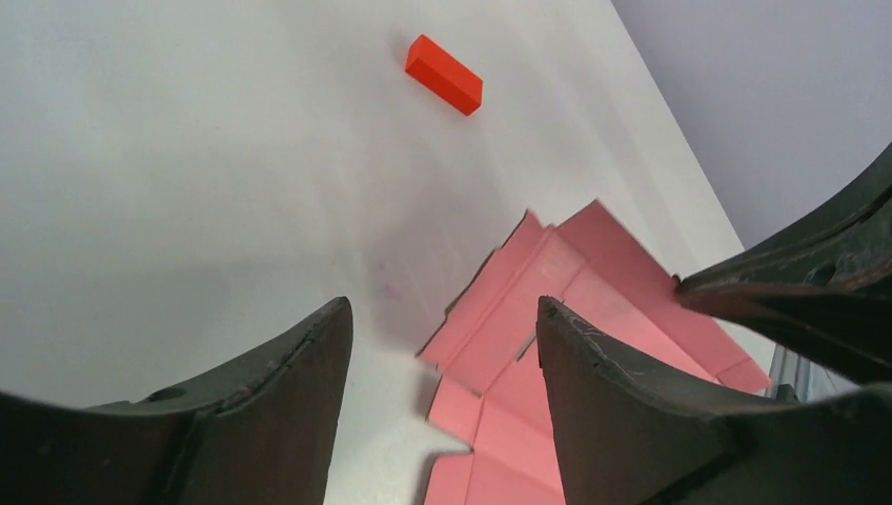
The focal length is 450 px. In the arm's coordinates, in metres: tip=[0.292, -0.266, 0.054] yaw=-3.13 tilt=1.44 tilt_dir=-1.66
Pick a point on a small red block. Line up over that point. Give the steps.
Small red block: pixel (438, 71)
Where the gripper would land: (366, 345)
Offset right in the image ≈ 0.022 m
Offset up in the image ≈ 0.168 m
Image right, in the arm's axes = (cos(yaw), sin(yaw)) = (cos(-3.13), sin(-3.13)) = (-1.000, -0.012)
Image up, in the arm's axes = (-sin(yaw), cos(yaw)) = (0.012, -1.000)
Move = offset right · image right + offset up · image up = 0.022 · (-1.000, -0.012) + 0.168 · (0.012, -1.000) = (-0.020, -0.168) m
Target = tip + move = (0.292, -0.266) + (-0.020, -0.168) = (0.272, -0.434) m
Length of the move = √((-0.020)² + (-0.168)²) = 0.169 m
Already lined up (within 0.02 m)? 0.169 ≥ 0.02, so no
